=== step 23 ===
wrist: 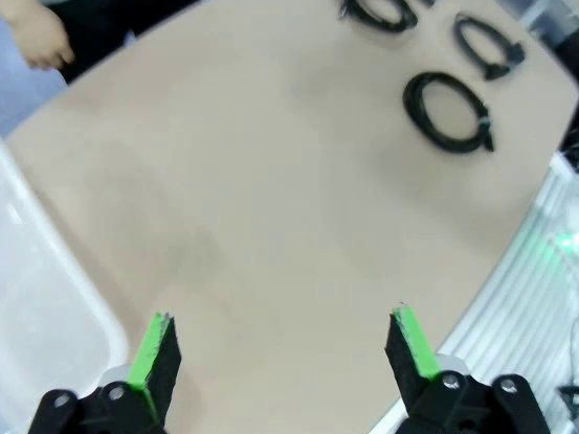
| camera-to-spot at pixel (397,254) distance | 0.466 m |
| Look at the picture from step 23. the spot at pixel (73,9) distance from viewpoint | 0.517 m |
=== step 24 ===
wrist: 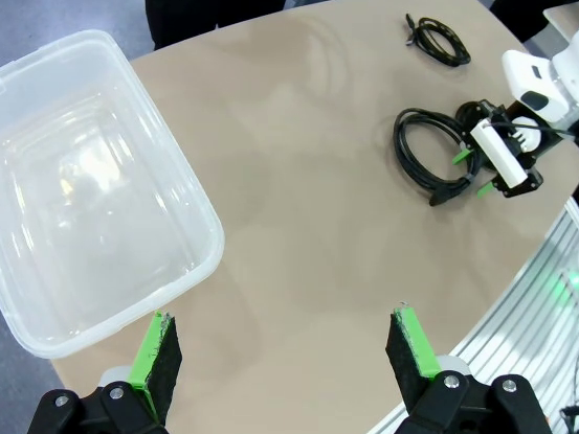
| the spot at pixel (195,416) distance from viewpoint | 0.355 m |
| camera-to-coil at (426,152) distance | 0.566 m |
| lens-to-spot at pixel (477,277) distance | 0.503 m |
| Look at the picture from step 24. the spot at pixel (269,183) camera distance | 0.479 m |
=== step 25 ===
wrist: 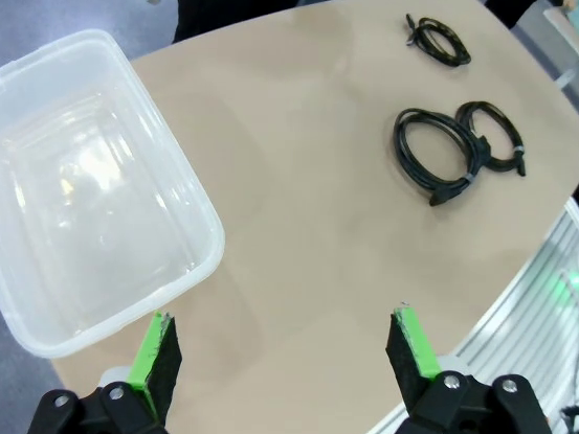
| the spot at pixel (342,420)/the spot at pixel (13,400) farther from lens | the spot at pixel (13,400) |
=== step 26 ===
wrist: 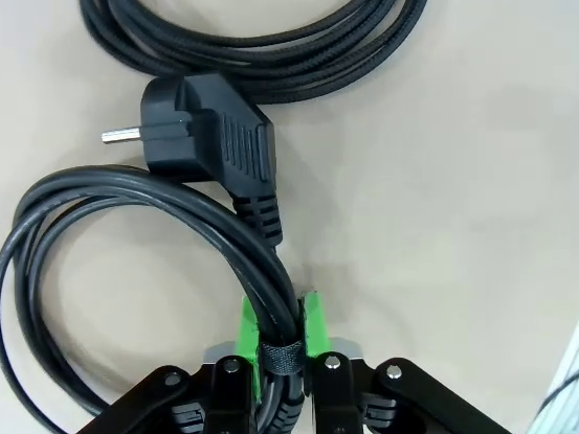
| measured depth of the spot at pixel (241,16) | 0.136 m |
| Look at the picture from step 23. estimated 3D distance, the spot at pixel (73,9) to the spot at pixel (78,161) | 0.331 m |
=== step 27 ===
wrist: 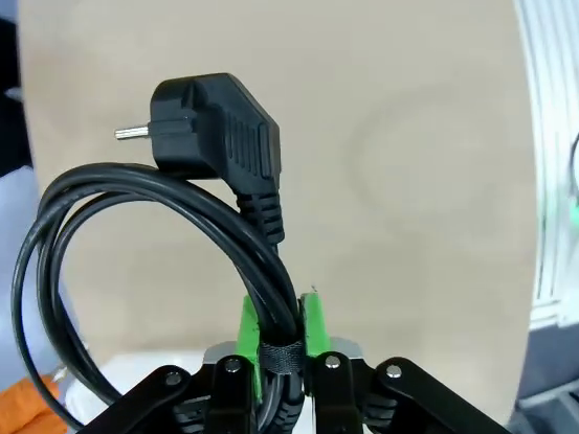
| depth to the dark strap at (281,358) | 0.132 m |
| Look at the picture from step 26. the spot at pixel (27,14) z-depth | 0.132 m |
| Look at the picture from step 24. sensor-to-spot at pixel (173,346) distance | 0.135 m |
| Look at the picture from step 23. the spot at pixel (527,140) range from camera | 0.578 m |
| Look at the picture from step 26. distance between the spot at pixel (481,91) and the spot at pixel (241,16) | 0.105 m |
